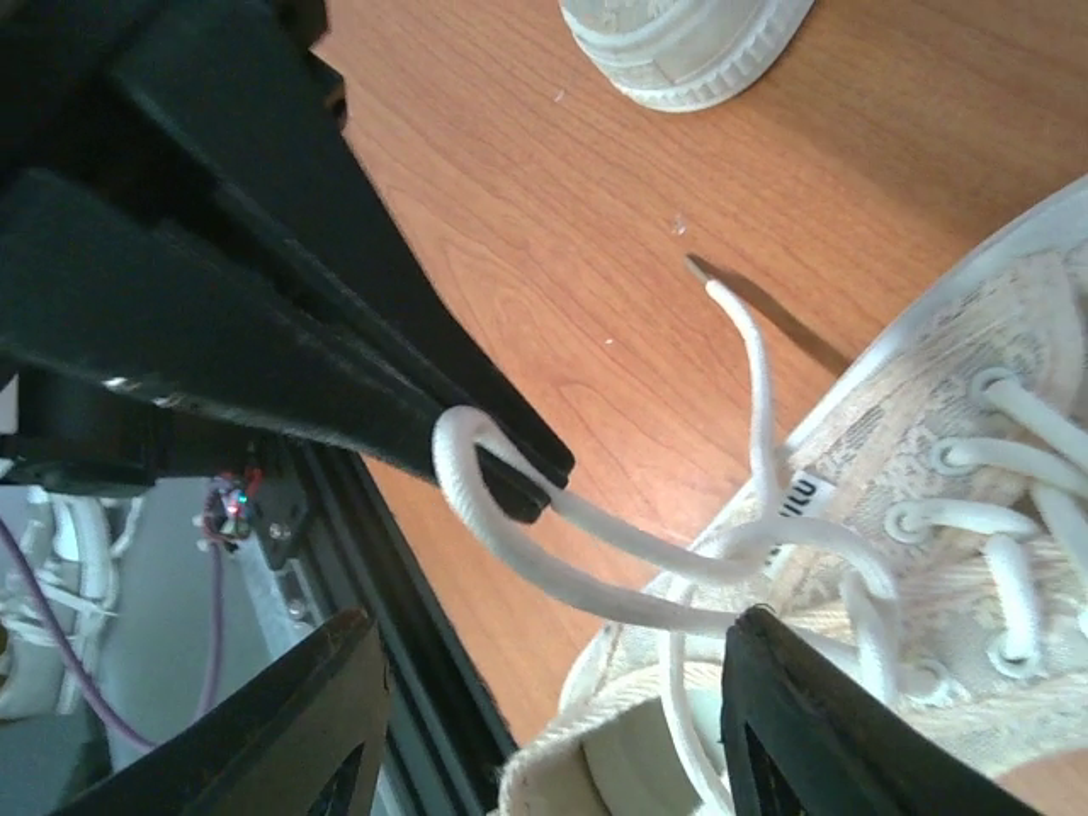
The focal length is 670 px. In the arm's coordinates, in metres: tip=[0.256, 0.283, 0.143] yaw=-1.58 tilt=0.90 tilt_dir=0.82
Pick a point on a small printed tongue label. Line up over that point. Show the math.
Small printed tongue label: pixel (810, 493)
Spot straight below the gripper: (771, 587)
Error right in the picture ≈ 0.007 m
Error up in the picture ≈ 0.021 m
Picture right, in the arm's axes = (cos(yaw), sin(yaw)) = (cos(-1.58), sin(-1.58)) = (-0.009, -1.000)
Picture up, in the arm's axes = (-sin(yaw), cos(yaw)) = (1.000, -0.009)
Move = error right × picture right + error up × picture up = 0.007 × (-0.009, -1.000) + 0.021 × (1.000, -0.009) = (0.021, -0.007) m
New position = tip + move = (0.256, 0.283) + (0.021, -0.007) = (0.277, 0.276) m
Length of the move = √(0.021² + (-0.007)²) = 0.022 m
Already lined up (within 0.02 m)? 0.022 ≥ 0.02, so no
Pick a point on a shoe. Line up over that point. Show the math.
Shoe: pixel (920, 548)
Spot straight below the gripper: (771, 587)
Error right in the picture ≈ 0.029 m
Error up in the picture ≈ 0.010 m
Picture right, in the arm's axes = (cos(yaw), sin(yaw)) = (cos(-1.58), sin(-1.58)) = (-0.009, -1.000)
Picture up, in the arm's axes = (-sin(yaw), cos(yaw)) = (1.000, -0.009)
Move = error right × picture right + error up × picture up = 0.029 × (-0.009, -1.000) + 0.010 × (1.000, -0.009) = (0.010, -0.029) m
New position = tip + move = (0.256, 0.283) + (0.010, -0.029) = (0.266, 0.254) m
Length of the move = √(0.010² + (-0.029)²) = 0.031 m
Already lined up (within 0.02 m)? 0.031 ≥ 0.02, so no
